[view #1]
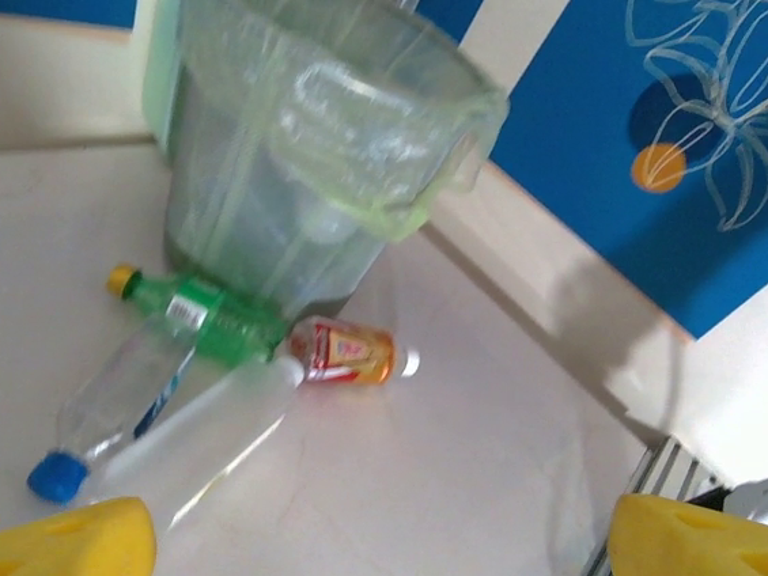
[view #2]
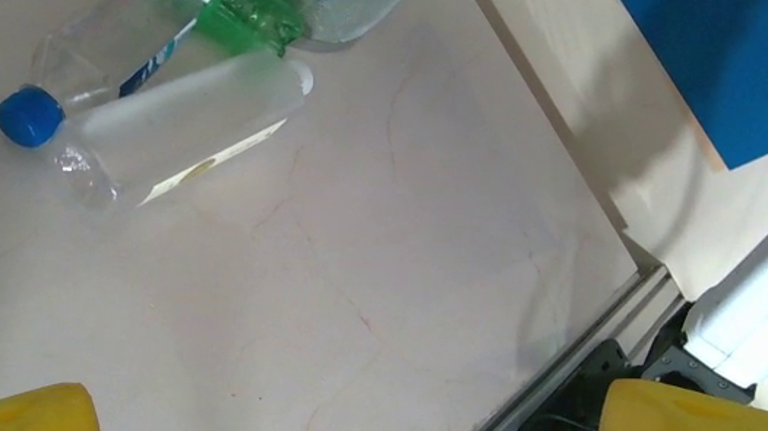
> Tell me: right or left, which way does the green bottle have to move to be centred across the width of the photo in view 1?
right
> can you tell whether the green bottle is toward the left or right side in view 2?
left
